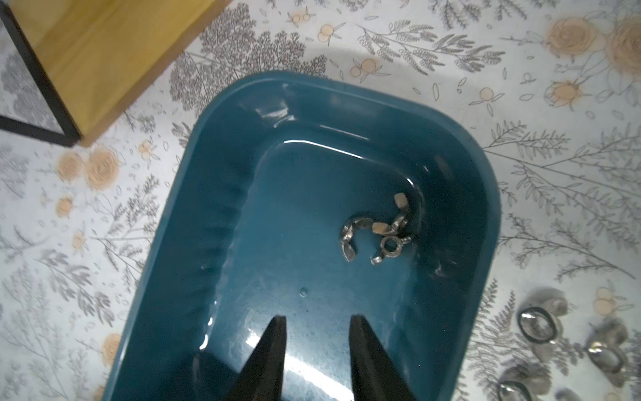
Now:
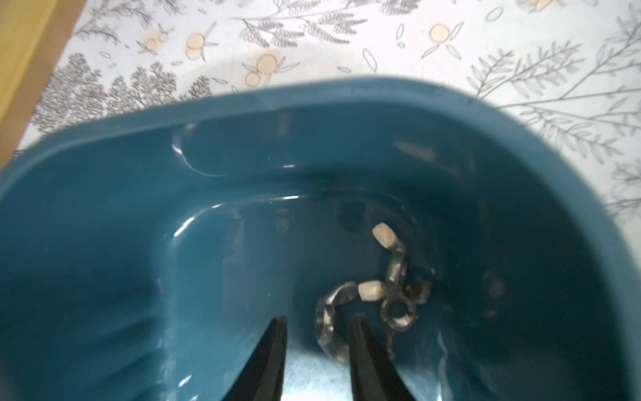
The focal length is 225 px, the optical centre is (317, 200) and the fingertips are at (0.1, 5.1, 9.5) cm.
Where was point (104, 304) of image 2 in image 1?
[230, 167]
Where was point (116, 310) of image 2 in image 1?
[232, 173]
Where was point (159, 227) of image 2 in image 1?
[267, 139]
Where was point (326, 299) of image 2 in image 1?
[352, 220]
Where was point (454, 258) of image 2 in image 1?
[435, 225]
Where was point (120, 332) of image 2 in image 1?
[228, 186]
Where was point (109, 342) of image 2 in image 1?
[225, 188]
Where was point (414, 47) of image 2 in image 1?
[467, 96]
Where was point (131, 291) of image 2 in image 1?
[240, 168]
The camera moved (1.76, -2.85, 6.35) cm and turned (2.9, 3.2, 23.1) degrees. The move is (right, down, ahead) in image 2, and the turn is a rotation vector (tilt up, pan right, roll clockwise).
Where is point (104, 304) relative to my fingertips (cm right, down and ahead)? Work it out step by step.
In image 1: (230, 167)
Lens distortion: small
With the camera's turn undone = (230, 167) rotated by (-2.9, -3.2, -23.1) degrees = (212, 218)
Shift in x = 212 - 104 = 108 px
Pixels from centre = 212 - 317 = -105 px
Depth = (focal length × move right - pixels from centre × move ahead) / shift = (225 × 1.76 - (-105) × 6.35) / 108 = (396 - (-666.75)) / 108 = 1062.75 / 108 = 9.8 cm
Right of the camera ≈ -9.3 cm
Down from the camera ≈ 4.2 cm
Offset = (right, down, depth) - fingertips = (-9.3, 4.2, 9.8) - (0.1, 5.1, 9.5) = (-9.4, -0.9, 0.3) cm
Between the fingers? no
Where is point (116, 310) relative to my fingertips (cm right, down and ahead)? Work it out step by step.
In image 1: (232, 173)
Lens distortion: small
With the camera's turn undone = (232, 173) rotated by (-2.9, -3.2, -23.1) degrees = (216, 222)
Shift in x = 216 - 116 = 100 px
Pixels from centre = 216 - 317 = -101 px
Depth = (focal length × move right - pixels from centre × move ahead) / shift = (225 × 1.76 - (-101) × 6.35) / 100 = (396 - (-641.35)) / 100 = 1037.35 / 100 = 10.4 cm
Right of the camera ≈ -9.3 cm
Down from the camera ≈ 4.7 cm
Offset = (right, down, depth) - fingertips = (-9.3, 4.7, 10.4) - (0.1, 5.1, 9.5) = (-9.4, -0.4, 0.9) cm
Between the fingers? no
